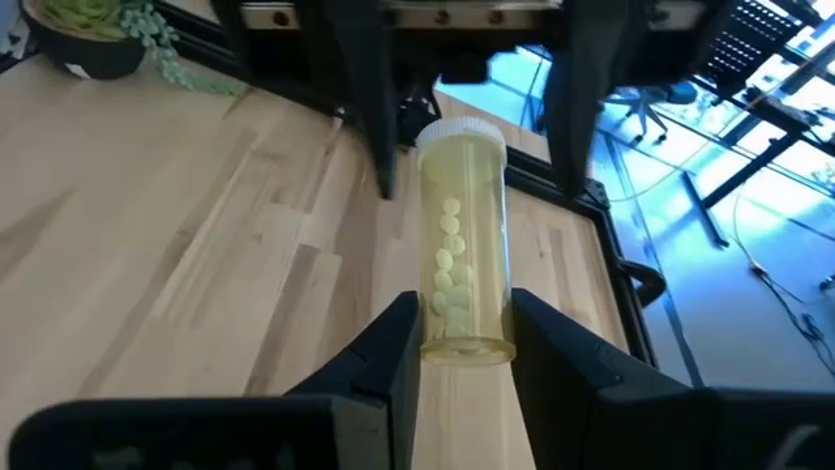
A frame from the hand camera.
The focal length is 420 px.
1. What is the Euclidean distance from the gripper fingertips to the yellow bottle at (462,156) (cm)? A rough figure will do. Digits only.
4
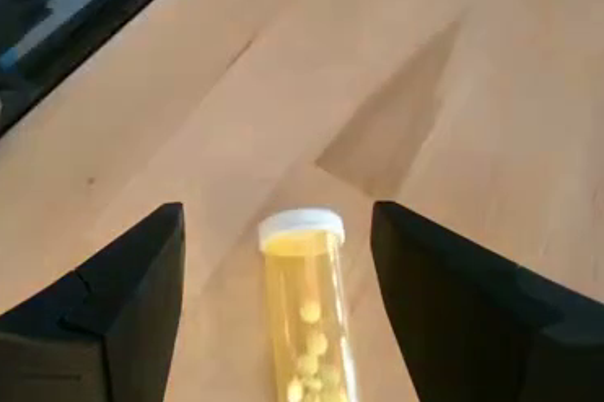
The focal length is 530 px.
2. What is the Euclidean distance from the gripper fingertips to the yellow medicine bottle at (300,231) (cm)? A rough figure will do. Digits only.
6
